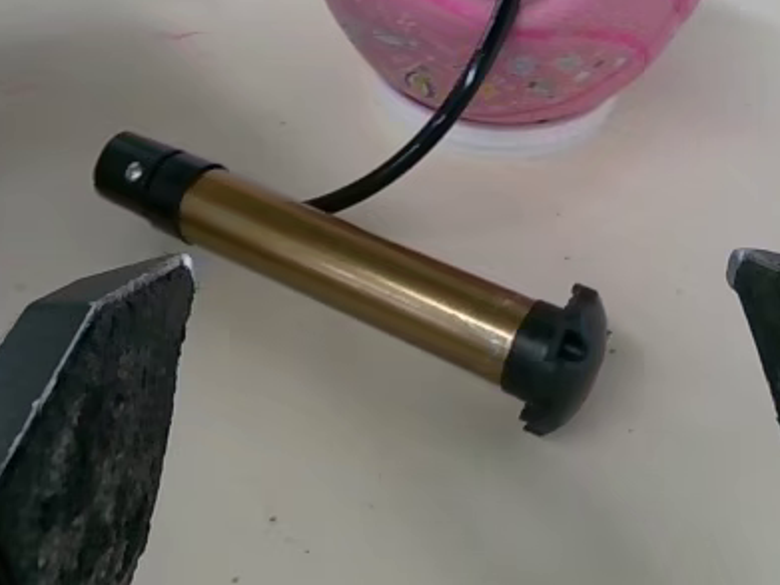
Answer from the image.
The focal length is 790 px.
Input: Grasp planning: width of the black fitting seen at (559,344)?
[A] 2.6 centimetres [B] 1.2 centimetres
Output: [A]
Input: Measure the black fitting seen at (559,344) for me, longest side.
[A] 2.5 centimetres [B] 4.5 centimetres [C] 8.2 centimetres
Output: [B]
